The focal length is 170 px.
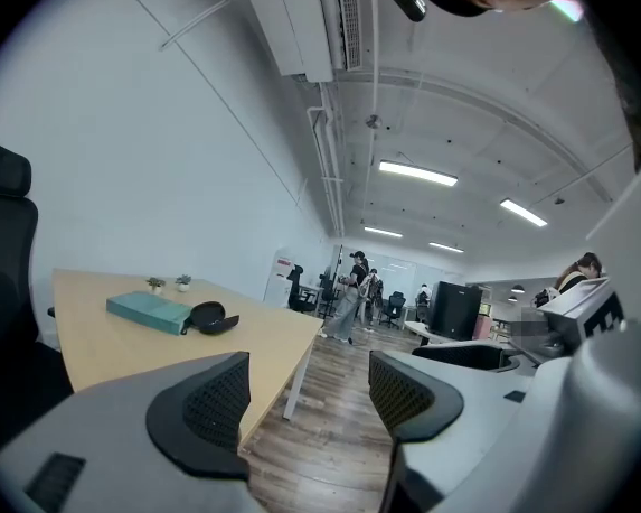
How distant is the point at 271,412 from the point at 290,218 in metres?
2.527

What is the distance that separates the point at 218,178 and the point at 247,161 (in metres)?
0.424

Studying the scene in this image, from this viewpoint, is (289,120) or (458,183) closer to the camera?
(289,120)

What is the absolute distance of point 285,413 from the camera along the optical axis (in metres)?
0.862

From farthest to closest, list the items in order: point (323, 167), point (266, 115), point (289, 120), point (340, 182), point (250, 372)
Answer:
point (340, 182)
point (323, 167)
point (289, 120)
point (266, 115)
point (250, 372)

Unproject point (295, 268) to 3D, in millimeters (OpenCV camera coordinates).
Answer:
(-458, 218, 3108)

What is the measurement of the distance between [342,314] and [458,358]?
111.26 inches

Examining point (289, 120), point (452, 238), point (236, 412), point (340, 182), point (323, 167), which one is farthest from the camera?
point (452, 238)

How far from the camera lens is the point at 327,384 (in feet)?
4.634

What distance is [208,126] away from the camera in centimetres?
93.5

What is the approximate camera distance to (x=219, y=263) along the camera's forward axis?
140.3cm

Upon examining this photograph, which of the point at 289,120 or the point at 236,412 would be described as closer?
the point at 236,412

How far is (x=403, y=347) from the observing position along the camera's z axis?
120.88 inches

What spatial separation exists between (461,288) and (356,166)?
355.6 cm

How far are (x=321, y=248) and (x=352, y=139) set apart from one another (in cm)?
310.8

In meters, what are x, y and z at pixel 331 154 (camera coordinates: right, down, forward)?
(0.174, -1.491, 2.270)

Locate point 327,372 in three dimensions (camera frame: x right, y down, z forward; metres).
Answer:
(0.089, 1.297, 1.649)

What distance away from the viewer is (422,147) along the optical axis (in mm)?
2511

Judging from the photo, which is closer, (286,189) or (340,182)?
(286,189)

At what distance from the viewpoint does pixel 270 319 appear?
72.9 cm

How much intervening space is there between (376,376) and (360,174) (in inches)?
183.48

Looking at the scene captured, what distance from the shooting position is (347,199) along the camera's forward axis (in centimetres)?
530.8

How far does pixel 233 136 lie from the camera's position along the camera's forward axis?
1197mm
